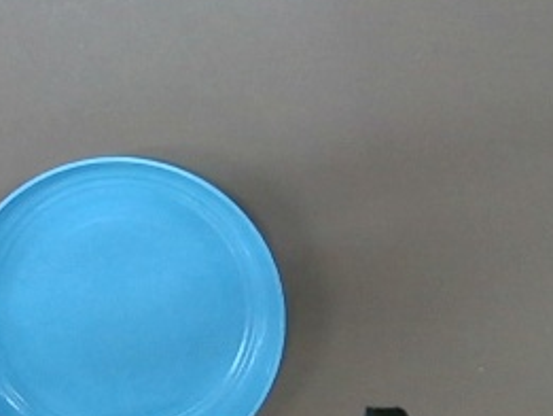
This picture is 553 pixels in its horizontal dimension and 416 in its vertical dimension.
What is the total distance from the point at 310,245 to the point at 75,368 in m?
0.164

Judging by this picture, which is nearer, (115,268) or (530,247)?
(115,268)

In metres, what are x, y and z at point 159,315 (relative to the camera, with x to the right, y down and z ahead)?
(-0.073, 0.065, 0.511)

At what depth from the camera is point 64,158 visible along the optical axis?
49.1cm

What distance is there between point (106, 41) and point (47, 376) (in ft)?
0.690

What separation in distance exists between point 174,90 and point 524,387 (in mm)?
290

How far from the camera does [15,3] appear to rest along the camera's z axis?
0.470m

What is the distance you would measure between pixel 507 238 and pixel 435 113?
0.298ft

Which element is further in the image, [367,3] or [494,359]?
[494,359]

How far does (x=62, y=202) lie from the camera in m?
0.489

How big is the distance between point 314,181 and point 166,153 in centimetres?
9.3

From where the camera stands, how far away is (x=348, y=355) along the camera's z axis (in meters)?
0.538

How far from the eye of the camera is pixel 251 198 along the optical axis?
1.676 ft

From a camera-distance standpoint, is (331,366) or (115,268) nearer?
(115,268)

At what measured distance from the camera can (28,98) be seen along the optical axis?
482 mm

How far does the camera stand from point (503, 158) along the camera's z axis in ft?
1.722

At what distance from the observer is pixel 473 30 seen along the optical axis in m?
0.507

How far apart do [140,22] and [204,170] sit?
0.323 feet

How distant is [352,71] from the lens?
0.503 metres

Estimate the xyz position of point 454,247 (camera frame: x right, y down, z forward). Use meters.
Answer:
(0.109, 0.023, 0.532)

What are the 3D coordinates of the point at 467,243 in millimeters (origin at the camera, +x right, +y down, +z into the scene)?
(116, 20, 532)
